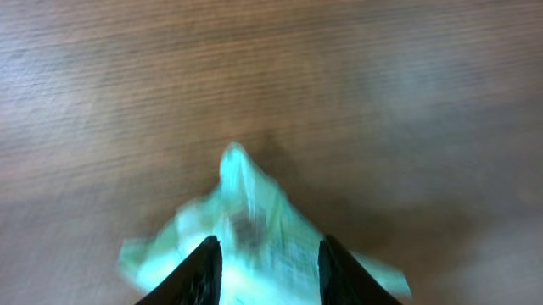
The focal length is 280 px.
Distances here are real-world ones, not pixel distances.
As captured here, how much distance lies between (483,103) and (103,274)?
0.751 feet

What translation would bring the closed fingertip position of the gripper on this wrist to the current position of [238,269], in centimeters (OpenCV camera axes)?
(-1.5, 2.3, 3.8)

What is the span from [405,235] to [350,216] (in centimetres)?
4.2

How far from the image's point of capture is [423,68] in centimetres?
14.5

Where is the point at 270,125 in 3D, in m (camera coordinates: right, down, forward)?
(-0.001, -0.014, 0.137)

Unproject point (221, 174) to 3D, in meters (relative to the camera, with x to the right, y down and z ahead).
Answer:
(-0.025, 0.011, 0.138)

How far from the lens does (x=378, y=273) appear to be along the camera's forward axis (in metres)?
0.17

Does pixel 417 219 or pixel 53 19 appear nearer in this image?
pixel 53 19

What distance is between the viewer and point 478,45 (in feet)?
0.48

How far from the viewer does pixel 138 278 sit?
144 millimetres

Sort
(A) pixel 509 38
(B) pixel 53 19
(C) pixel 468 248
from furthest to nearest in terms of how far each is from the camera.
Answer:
(C) pixel 468 248
(A) pixel 509 38
(B) pixel 53 19

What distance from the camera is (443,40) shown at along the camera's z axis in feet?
0.47

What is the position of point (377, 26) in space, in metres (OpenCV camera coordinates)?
(0.052, -0.062, 0.135)

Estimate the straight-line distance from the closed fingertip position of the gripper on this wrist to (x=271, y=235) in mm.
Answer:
44

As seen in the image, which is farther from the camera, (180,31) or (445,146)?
(445,146)

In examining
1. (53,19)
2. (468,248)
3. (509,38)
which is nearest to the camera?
(53,19)

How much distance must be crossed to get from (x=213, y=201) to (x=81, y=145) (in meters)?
0.07

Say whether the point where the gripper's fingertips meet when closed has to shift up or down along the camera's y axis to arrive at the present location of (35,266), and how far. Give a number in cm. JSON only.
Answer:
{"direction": "down", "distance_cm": 2.2}

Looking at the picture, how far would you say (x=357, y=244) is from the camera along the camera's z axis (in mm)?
166

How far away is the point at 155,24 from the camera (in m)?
0.12

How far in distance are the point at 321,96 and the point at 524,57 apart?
12.3cm

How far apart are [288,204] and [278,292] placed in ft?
0.14

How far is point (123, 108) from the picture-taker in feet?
0.40

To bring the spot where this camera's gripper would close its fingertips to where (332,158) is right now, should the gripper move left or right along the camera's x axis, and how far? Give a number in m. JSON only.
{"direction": "right", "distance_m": 0.033}

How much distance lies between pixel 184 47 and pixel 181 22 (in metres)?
0.01

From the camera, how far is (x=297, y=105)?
0.14 m
